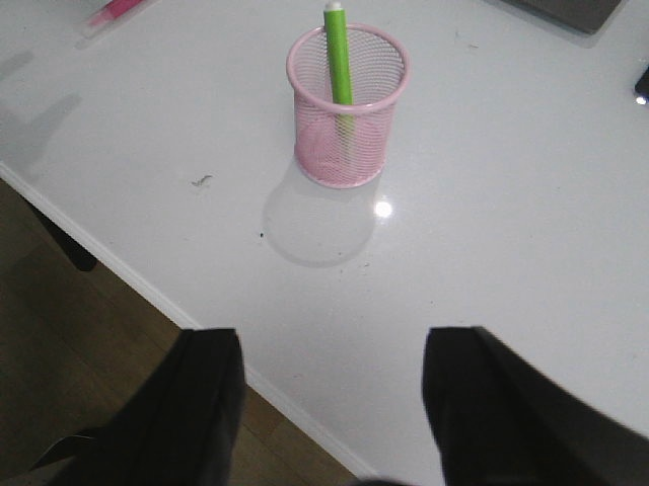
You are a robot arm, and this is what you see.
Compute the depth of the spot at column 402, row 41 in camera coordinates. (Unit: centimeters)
Roughly 51.6 cm from the viewpoint.
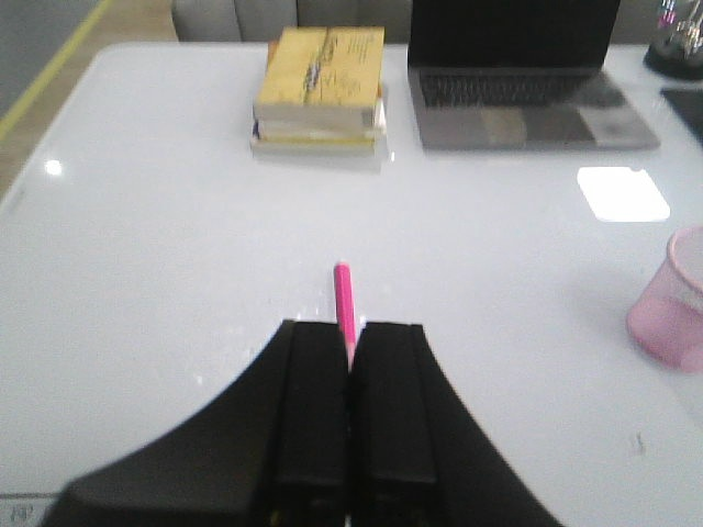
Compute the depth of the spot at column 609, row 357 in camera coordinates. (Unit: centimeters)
Roughly 46.2 cm from the viewpoint.
